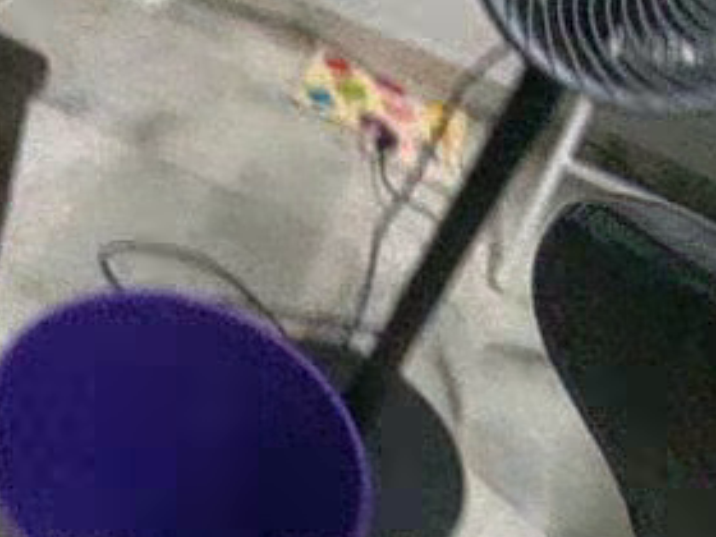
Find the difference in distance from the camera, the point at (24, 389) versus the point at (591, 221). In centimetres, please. By about 66.7 cm.
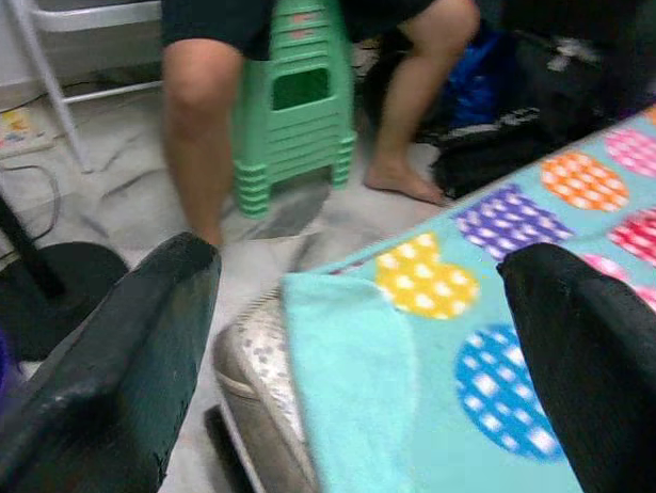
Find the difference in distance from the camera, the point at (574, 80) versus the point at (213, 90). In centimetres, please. By about 35.4 cm.
